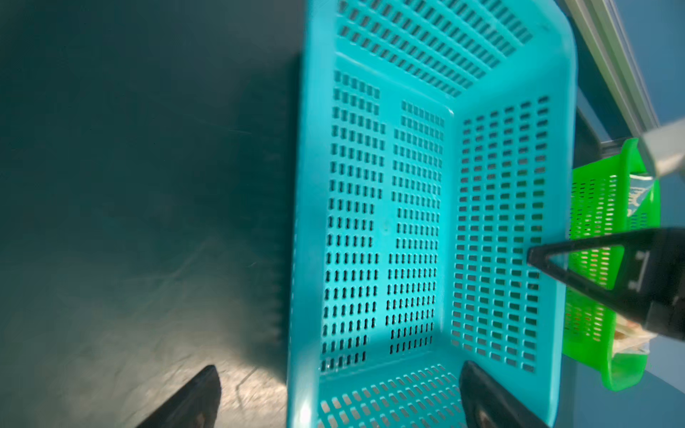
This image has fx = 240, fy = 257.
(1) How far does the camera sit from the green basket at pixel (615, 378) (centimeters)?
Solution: 37.1
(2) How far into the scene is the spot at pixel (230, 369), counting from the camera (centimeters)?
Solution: 17.7
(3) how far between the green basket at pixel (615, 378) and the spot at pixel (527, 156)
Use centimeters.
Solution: 40.4
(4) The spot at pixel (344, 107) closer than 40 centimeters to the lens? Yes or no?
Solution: yes
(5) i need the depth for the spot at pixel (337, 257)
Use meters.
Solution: 0.215
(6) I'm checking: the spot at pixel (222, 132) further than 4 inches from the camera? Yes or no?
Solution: yes
